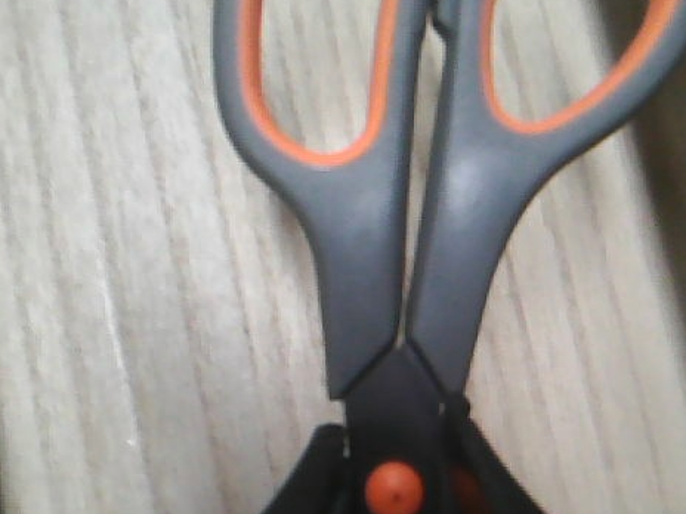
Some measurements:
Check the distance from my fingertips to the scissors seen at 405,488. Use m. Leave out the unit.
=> 0.009
